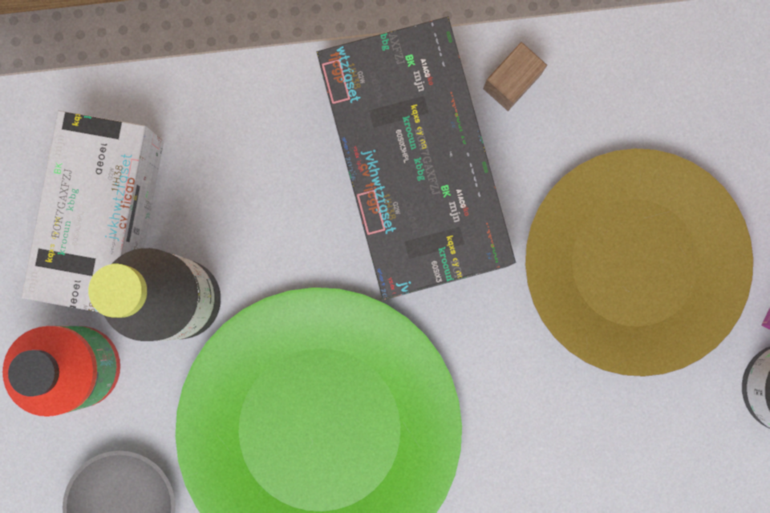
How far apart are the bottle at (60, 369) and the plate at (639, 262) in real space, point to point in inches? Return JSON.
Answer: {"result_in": 17}
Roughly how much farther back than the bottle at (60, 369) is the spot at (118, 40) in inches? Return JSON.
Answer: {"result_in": 31}
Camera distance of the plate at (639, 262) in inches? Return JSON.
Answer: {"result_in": 37}
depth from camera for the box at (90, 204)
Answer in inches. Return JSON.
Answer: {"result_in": 34}
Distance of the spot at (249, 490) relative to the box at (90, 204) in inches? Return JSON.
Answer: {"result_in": 9}
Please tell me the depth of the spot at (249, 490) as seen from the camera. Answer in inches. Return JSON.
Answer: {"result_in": 36}
